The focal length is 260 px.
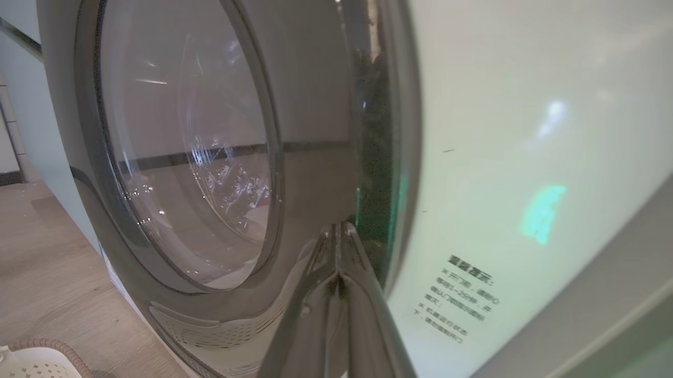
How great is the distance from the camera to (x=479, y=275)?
0.369 feet

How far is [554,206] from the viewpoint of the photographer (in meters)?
0.092

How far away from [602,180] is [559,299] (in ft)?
0.170

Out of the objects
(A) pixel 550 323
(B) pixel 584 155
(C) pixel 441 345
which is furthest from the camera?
(C) pixel 441 345

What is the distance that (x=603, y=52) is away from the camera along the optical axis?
7.4cm

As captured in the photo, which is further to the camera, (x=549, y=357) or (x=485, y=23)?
(x=549, y=357)

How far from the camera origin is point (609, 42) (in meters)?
0.073

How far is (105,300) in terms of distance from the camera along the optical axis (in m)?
0.568

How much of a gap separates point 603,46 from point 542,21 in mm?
20

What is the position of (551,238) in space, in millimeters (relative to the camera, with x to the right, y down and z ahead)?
(82, 19, 95)

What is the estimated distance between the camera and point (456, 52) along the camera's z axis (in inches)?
3.60

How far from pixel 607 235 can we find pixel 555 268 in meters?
0.021

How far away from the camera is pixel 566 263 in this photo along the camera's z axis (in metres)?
0.095

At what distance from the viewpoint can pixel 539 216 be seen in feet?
0.312

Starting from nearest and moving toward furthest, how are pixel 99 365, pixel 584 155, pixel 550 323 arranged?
1. pixel 584 155
2. pixel 550 323
3. pixel 99 365

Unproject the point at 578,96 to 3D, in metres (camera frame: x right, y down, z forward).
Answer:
(0.079, -0.030, 0.080)

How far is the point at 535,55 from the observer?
0.082m

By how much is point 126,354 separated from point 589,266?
2.327 feet

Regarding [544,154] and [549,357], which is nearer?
[544,154]

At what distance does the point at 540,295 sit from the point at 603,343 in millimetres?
35

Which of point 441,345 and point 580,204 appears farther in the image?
point 441,345

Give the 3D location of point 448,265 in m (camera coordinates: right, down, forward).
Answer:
(0.052, 0.036, 0.118)

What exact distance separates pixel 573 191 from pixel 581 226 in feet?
0.045
